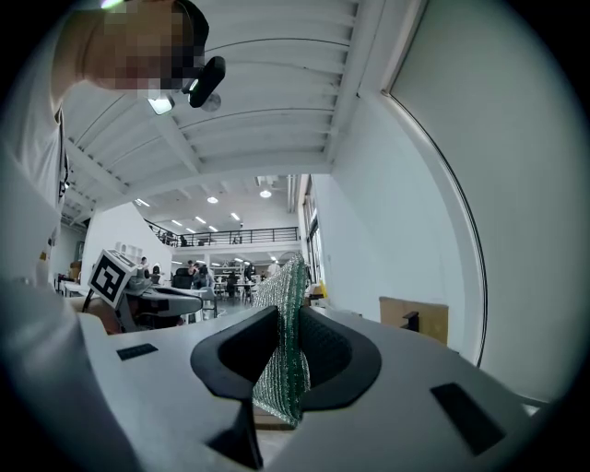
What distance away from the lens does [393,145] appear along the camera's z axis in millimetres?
747

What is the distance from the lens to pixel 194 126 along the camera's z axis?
1197mm

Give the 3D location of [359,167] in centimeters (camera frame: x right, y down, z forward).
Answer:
(66.8, -69.4, 124.9)

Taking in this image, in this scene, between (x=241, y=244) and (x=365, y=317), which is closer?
(x=365, y=317)

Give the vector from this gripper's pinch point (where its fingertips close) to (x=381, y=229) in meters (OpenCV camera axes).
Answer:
(0.715, -0.108, 0.902)

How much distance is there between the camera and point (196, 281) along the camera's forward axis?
2.364m

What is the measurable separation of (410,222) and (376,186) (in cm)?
45.6

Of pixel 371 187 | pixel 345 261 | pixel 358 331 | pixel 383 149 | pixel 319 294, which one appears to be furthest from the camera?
pixel 319 294

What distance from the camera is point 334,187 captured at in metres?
2.004

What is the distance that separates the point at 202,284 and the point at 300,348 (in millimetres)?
3049

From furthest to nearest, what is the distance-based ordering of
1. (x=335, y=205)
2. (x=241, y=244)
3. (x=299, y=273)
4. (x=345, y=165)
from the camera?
(x=241, y=244), (x=335, y=205), (x=345, y=165), (x=299, y=273)

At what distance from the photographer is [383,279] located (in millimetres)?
973

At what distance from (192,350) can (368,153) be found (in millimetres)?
1471

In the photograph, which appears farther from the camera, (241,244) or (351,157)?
(241,244)

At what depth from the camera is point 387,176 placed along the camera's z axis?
868mm

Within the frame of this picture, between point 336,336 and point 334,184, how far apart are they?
2187mm

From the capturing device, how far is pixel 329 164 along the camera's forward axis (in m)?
1.872

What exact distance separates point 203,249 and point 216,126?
195.64 inches

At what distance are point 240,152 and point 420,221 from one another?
2.164m

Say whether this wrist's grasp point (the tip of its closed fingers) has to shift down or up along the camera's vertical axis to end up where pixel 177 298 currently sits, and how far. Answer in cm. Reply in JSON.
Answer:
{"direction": "down", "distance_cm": 5.0}

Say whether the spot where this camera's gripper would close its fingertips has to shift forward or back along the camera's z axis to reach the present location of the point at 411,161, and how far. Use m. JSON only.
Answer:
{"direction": "forward", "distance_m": 0.521}

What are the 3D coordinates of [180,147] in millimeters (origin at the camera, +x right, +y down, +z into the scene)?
(-1411, -1104, 1288)

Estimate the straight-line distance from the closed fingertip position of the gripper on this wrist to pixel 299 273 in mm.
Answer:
26

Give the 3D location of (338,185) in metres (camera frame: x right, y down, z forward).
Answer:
(0.635, -0.697, 1.819)

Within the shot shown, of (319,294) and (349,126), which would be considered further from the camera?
(319,294)

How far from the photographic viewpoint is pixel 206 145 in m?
1.525

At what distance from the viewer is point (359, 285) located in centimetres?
136.8
